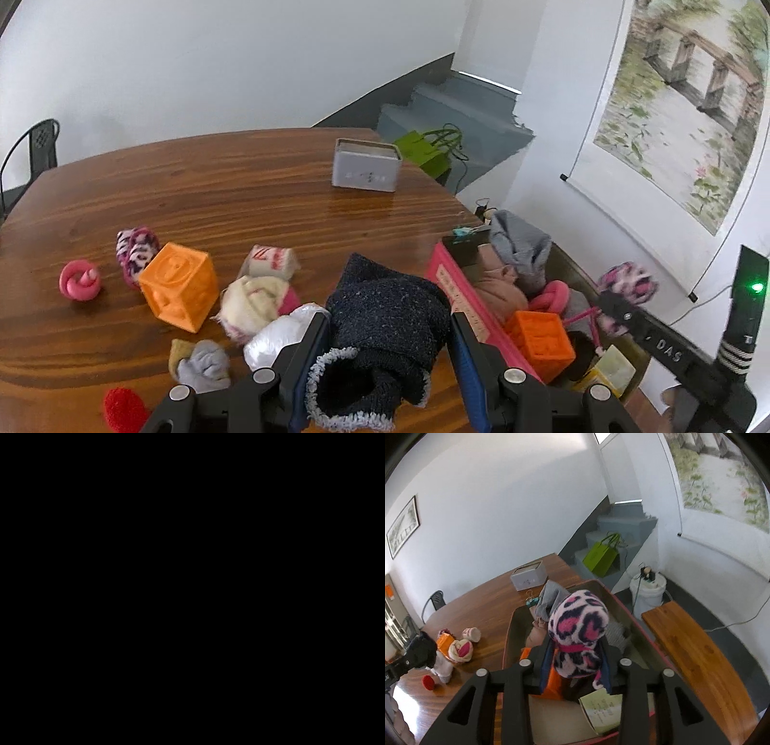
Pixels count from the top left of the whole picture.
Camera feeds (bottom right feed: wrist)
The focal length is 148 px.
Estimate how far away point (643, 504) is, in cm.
103.8
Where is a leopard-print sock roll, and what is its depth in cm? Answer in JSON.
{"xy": [577, 632], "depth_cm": 8.6}
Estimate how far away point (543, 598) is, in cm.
23.6
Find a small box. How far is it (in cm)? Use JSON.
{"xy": [601, 706], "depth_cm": 11.0}
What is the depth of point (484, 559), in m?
1.675
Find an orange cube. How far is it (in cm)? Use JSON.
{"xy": [553, 685], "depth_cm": 14.0}
